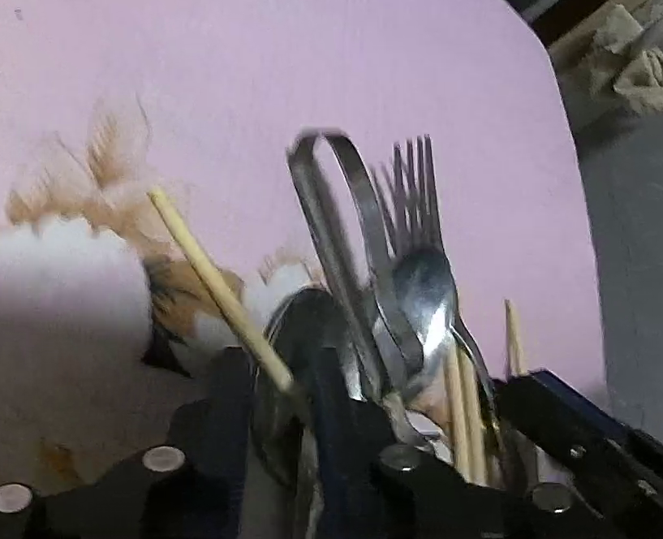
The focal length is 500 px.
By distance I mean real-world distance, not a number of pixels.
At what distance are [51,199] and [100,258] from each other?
20mm

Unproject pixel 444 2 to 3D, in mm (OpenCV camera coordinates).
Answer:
(70, -153, 257)

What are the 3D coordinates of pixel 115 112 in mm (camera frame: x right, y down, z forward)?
(-60, -44, 125)

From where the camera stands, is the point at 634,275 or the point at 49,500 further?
the point at 634,275

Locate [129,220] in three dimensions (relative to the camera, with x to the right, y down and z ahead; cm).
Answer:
(-5.1, -1.2, 11.8)

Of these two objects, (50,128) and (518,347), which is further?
(518,347)

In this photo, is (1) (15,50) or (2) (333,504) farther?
(1) (15,50)

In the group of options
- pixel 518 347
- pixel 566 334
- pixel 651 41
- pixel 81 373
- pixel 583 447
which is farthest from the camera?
pixel 651 41

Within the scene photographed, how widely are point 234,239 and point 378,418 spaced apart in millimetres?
65

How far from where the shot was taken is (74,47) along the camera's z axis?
4.78 inches

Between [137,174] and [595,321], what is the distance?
0.243m

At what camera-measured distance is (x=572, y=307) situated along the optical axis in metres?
0.239

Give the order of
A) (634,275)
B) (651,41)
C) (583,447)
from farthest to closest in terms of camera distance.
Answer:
(634,275), (651,41), (583,447)

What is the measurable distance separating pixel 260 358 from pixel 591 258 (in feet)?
0.752

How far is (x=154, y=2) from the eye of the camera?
0.141 m

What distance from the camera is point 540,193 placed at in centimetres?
24.9

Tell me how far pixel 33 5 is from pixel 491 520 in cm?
17.1

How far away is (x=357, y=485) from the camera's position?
80mm

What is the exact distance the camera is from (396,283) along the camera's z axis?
0.518 ft

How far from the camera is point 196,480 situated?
0.250ft

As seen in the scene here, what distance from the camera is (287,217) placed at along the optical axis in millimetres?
149

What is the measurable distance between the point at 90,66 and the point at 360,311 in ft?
0.354

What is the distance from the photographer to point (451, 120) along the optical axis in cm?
21.8
